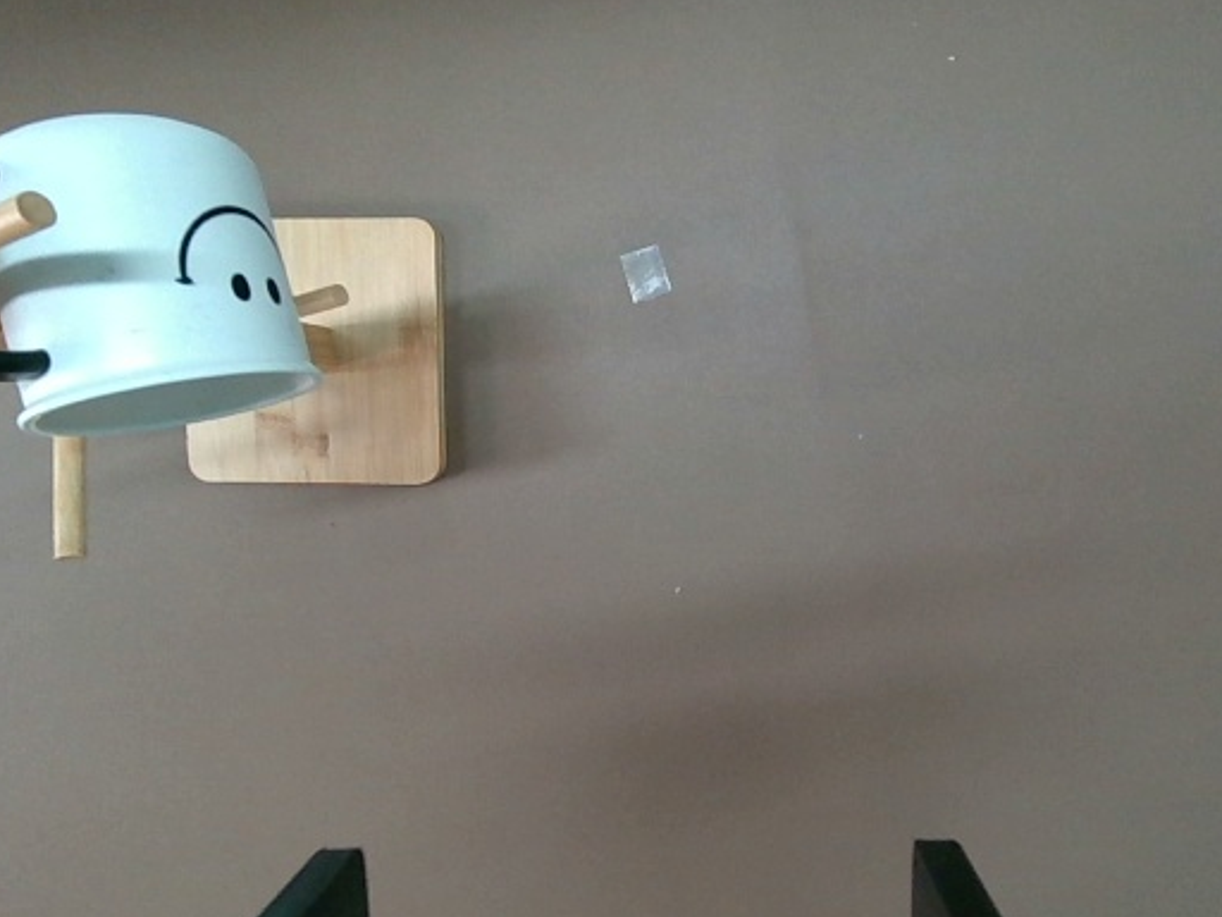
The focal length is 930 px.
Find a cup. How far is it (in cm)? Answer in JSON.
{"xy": [144, 282], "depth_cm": 28.7}
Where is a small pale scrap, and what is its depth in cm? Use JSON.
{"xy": [645, 278], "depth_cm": 55.9}
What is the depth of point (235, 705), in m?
0.602
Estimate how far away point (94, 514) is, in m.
0.594
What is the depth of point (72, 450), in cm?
34.7
